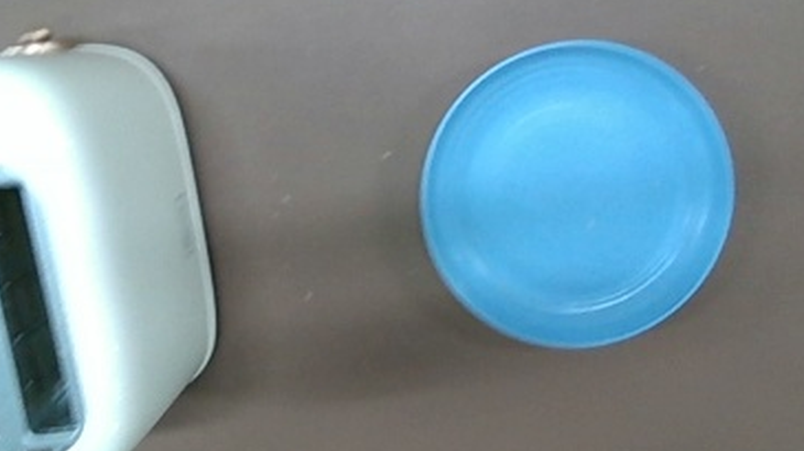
> Not the length, the width: how wide is the plate near (x=580, y=174)?
0.199 meters
> Tell which is farther away: the toaster or the plate near (x=580, y=174).
The plate
> how far between the toaster near (x=12, y=203) and the plate near (x=580, y=174)
0.334 meters
